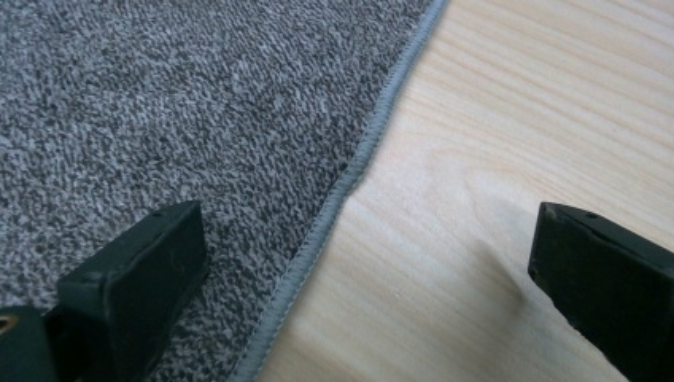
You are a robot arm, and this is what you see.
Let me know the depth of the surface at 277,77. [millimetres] I'd estimate 127 millimetres.
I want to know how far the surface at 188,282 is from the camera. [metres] I'd estimate 0.076 metres.
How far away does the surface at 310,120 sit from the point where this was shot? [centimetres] The camera is 11.9 centimetres from the surface at 310,120.
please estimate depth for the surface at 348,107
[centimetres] Looks like 12.3 centimetres.
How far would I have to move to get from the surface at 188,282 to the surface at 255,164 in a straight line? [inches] It comes to 1.8 inches.
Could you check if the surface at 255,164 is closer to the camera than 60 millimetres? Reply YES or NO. NO
